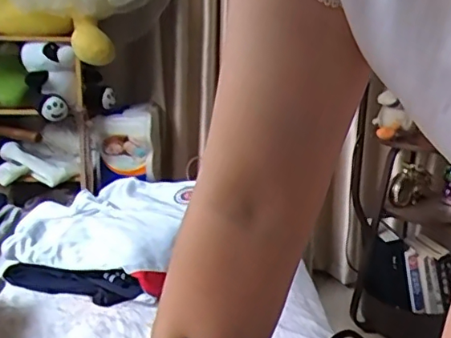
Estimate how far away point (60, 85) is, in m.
1.259
